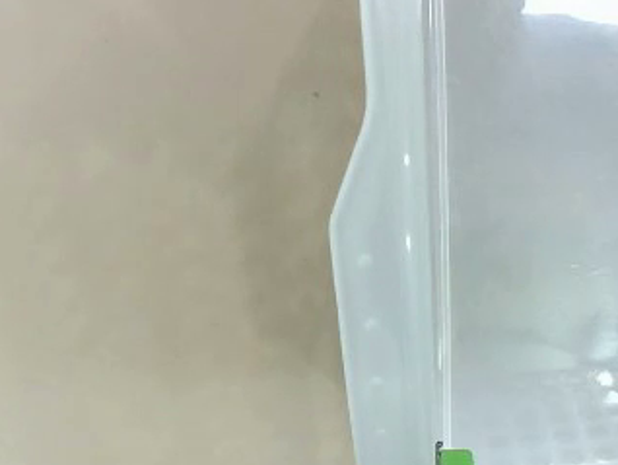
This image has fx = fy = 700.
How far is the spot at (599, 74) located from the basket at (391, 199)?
92 millimetres
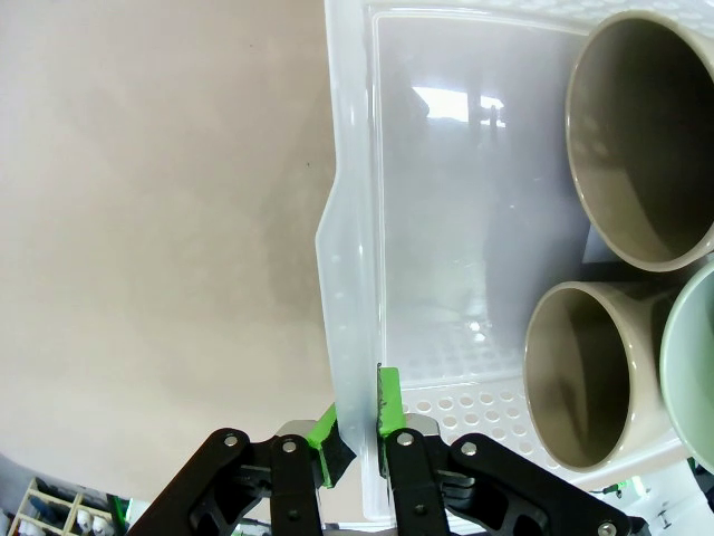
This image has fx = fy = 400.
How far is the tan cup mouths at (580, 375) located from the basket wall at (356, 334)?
155 millimetres
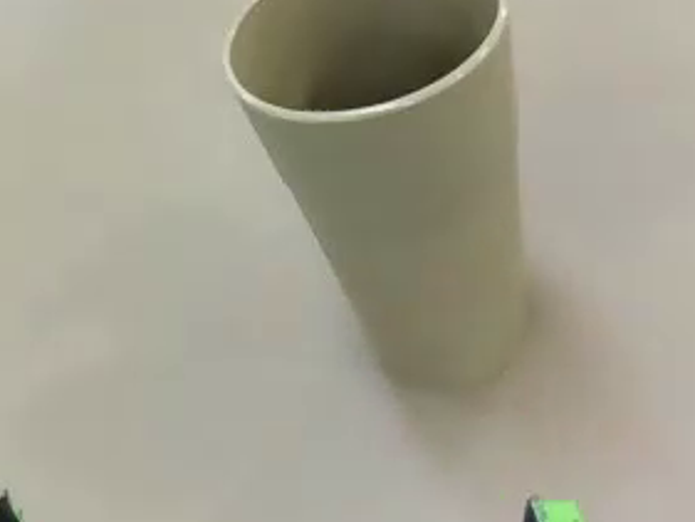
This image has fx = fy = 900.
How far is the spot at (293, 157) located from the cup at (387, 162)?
29 millimetres
